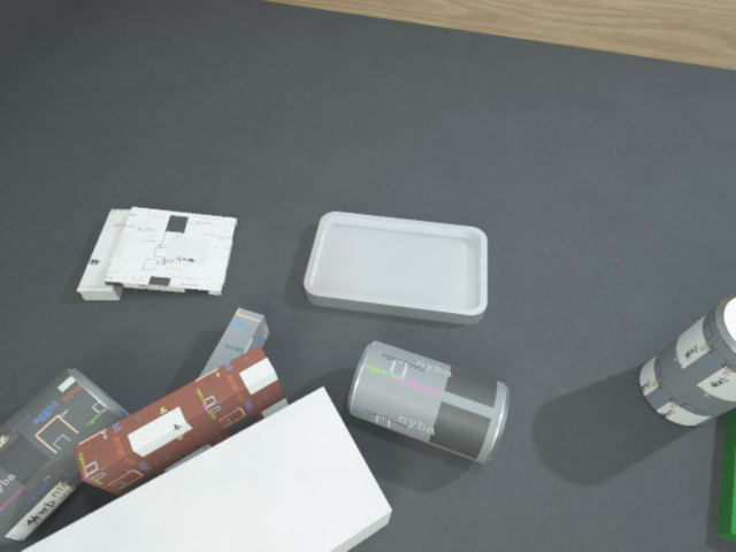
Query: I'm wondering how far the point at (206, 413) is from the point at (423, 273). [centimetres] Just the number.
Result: 26
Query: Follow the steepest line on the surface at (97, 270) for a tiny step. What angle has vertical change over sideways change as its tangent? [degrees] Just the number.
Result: 0
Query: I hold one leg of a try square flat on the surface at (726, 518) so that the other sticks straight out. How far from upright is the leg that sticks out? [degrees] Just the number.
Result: 89
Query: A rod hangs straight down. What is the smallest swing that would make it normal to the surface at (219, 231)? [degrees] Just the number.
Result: 10
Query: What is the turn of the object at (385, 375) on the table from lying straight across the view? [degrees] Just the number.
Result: 20
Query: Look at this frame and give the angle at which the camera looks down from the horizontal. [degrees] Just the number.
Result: 55
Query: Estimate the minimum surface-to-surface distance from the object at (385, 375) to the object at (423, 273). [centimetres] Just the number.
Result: 5
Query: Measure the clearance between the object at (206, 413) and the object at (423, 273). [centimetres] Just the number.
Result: 10
